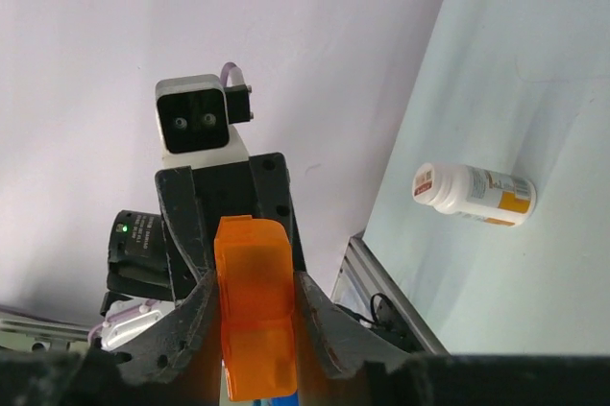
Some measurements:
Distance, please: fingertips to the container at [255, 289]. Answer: 0.024 metres
